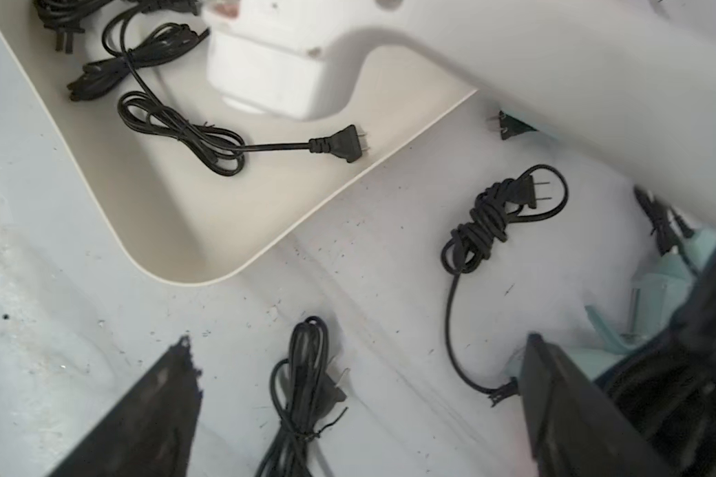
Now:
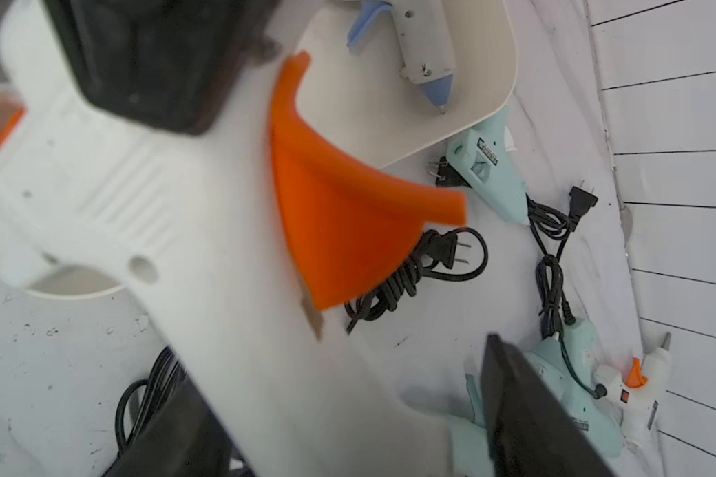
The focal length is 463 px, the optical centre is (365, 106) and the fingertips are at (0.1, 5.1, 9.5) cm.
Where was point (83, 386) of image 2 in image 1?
[240, 373]
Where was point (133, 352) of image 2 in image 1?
[271, 338]
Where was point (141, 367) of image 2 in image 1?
[280, 349]
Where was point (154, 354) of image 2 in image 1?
[287, 337]
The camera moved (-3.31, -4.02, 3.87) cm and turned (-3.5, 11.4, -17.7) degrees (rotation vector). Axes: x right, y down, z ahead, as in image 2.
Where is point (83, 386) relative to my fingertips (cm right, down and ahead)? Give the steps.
Same point in image 1: (240, 373)
Lens distortion: small
Corrected for the turn = (240, 373) rotated by (3.5, -11.4, 17.7) degrees = (62, 292)
Parallax in y = 292 - 386 = -94 px
Pixels from centre = 292 - 106 = 186 px
Depth = (focal length * move down - pixels from centre * move ahead) / parallax = (463 * (-4.02) - 186 * 3.87) / (-94) = (-1861.26 - 719.82) / (-94) = -2581.08 / (-94) = 27.5 cm
Right of the camera ~ -16.8 cm
Down from the camera ~ 15.6 cm
Offset = (right, down, depth) - fingertips = (-16.8, 15.6, 27.5) - (0.1, 5.1, 9.5) = (-16.9, 10.5, 18.0) cm
Between the fingers? no
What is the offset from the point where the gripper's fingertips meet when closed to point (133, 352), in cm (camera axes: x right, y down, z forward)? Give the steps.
Same point in image 1: (271, 338)
Lens distortion: small
Corrected for the turn = (271, 338) rotated by (3.5, -11.4, 17.7) degrees = (108, 265)
Parallax in y = 265 - 352 = -87 px
Pixels from centre = 265 - 106 = 159 px
Depth = (focal length * move down - pixels from centre * move ahead) / parallax = (463 * (-4.02) - 159 * 3.87) / (-87) = (-1861.26 - 615.33) / (-87) = -2476.59 / (-87) = 28.5 cm
Right of the camera ~ -14.3 cm
Down from the camera ~ 14.1 cm
Offset = (right, down, depth) - fingertips = (-14.3, 14.1, 28.5) - (0.1, 5.1, 9.5) = (-14.4, 9.0, 19.0) cm
Between the fingers? no
